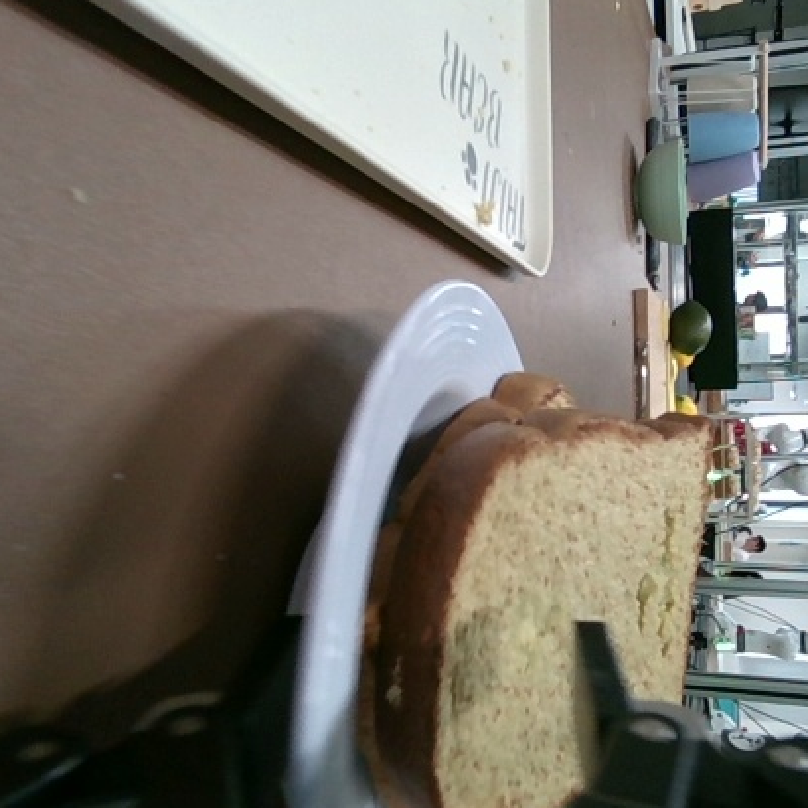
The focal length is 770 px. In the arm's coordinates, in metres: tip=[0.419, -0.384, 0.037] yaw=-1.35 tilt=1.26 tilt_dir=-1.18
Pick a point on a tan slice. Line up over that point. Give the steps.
Tan slice: pixel (542, 603)
Spot straight below the gripper: (442, 683)
Gap right in the image ≈ 0.026 m
Gap up in the image ≈ 0.013 m
Image right, in the arm's axes = (cos(yaw), sin(yaw)) = (cos(-1.35), sin(-1.35)) = (0.219, -0.976)
Image up, in the arm's axes = (-sin(yaw), cos(yaw)) = (0.976, 0.219)
Move = gap right · image right + gap up · image up = 0.026 · (0.219, -0.976) + 0.013 · (0.976, 0.219) = (0.018, -0.023) m
Goal = tip + move = (0.419, -0.384) + (0.018, -0.023) = (0.437, -0.407) m
Distance to move = √(0.018² + (-0.023)²) = 0.029 m
Lined up already (within 0.02 m)? 0.029 ≥ 0.02, so no
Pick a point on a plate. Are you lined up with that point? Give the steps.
Plate: pixel (348, 564)
Spot straight below the gripper: (442, 683)
Gap right in the image ≈ -0.040 m
Gap up in the image ≈ 0.031 m
Image right, in the arm's axes = (cos(yaw), sin(yaw)) = (cos(-1.35), sin(-1.35)) = (0.219, -0.976)
Image up, in the arm's axes = (-sin(yaw), cos(yaw)) = (0.976, 0.219)
Move = gap right · image right + gap up · image up = -0.040 · (0.219, -0.976) + 0.031 · (0.976, 0.219) = (0.021, 0.046) m
Goal = tip + move = (0.419, -0.384) + (0.021, 0.046) = (0.440, -0.338) m
Distance to move = √(0.021² + 0.046²) = 0.051 m
Lined up (within 0.02 m)? 0.051 ≥ 0.02, so no
